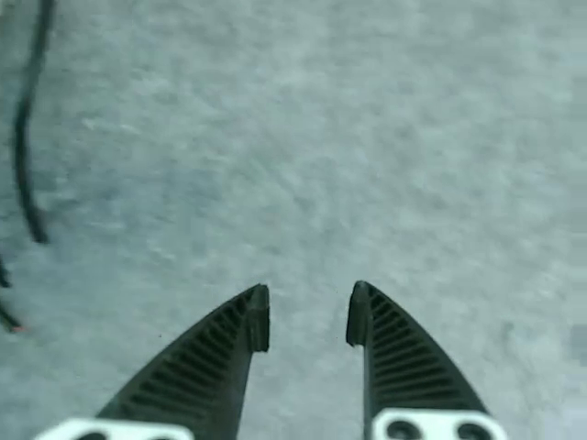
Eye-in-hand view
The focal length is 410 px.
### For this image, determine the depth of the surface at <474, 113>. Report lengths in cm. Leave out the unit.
20.4

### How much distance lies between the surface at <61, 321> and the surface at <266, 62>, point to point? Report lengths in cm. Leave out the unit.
15.5

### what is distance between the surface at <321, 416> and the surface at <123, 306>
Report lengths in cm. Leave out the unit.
10.9

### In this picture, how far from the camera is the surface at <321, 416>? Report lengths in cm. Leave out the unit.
20.4

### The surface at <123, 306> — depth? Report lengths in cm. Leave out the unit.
19.4

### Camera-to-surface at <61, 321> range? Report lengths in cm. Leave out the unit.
19.4

